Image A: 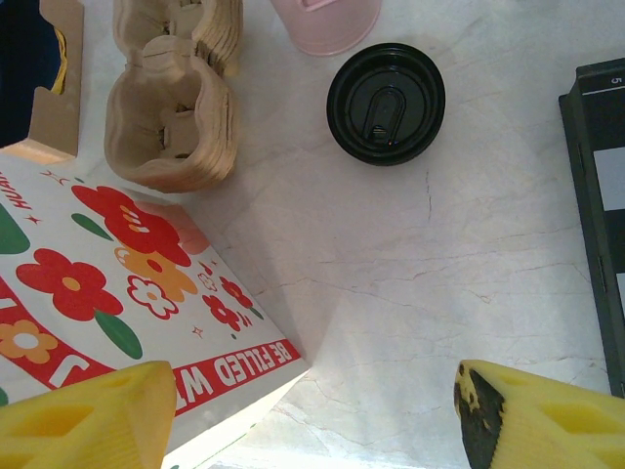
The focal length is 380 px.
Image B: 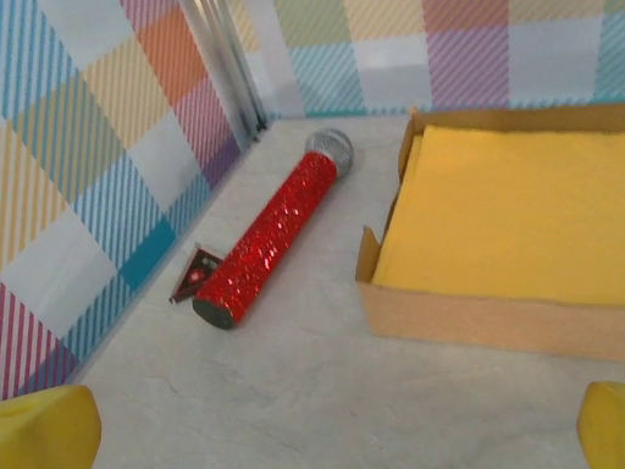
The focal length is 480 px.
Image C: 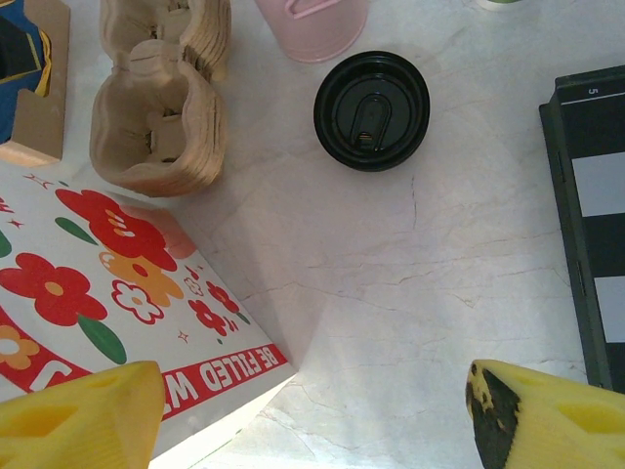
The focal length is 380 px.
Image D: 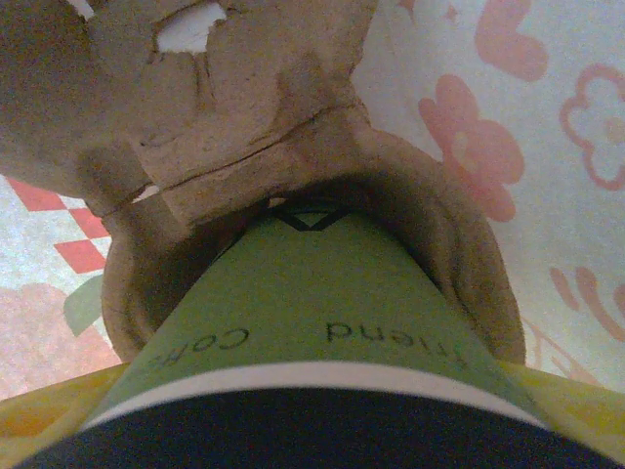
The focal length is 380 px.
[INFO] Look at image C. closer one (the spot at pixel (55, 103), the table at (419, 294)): the table at (419, 294)
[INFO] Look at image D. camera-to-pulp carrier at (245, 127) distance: 4.4 in
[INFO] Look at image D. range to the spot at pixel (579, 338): 5.7 in
